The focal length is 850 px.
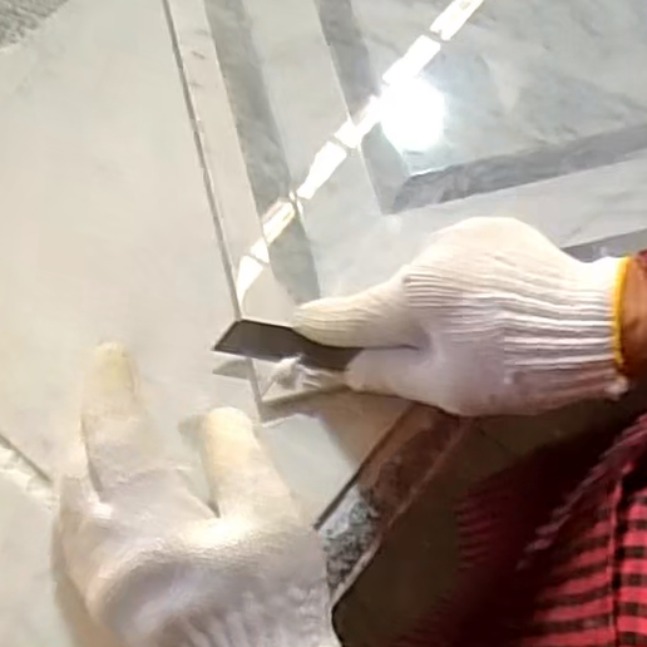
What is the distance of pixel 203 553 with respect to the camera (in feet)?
1.03

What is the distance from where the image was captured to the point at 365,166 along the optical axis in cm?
44.3

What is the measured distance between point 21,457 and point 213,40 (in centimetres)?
24.7

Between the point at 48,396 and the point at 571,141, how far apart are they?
0.976ft

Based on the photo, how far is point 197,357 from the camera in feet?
1.37

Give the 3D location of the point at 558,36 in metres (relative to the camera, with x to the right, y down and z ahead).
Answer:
(0.133, -0.162, 0.471)

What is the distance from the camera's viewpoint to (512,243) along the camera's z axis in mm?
354

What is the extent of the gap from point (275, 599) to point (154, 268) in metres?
0.19

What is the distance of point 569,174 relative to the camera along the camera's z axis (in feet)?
1.45

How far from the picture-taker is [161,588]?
0.32 meters

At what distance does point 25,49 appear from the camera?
0.51 meters

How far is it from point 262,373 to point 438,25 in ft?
0.75

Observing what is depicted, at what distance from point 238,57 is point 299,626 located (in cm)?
30.6

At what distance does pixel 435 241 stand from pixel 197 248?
0.14 metres

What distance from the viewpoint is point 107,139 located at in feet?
1.54

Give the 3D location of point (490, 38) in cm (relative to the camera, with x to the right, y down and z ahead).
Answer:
(9.5, -16.1, 47.2)

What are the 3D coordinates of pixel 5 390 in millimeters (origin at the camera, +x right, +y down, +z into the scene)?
(-152, 32, 419)

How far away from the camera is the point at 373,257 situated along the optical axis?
1.402ft
